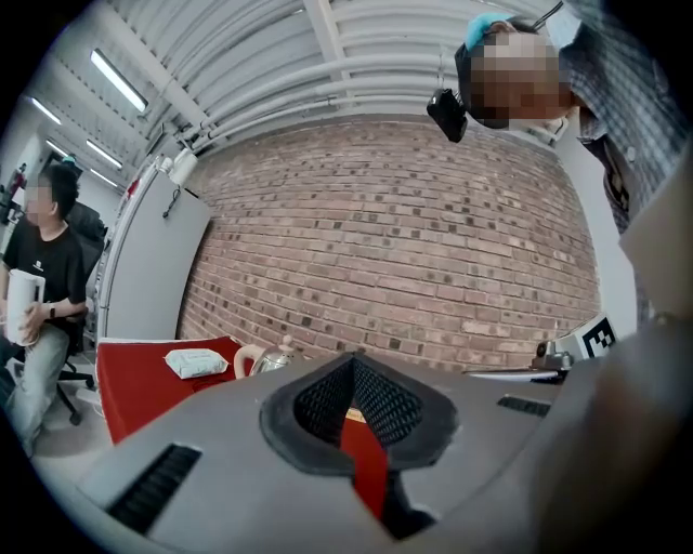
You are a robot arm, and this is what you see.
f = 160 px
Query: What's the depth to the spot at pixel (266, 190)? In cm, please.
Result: 95.2
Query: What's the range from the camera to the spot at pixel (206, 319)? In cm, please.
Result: 81.6
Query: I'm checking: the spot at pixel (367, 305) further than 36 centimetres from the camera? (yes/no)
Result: yes
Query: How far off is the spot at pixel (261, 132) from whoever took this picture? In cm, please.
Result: 127.7
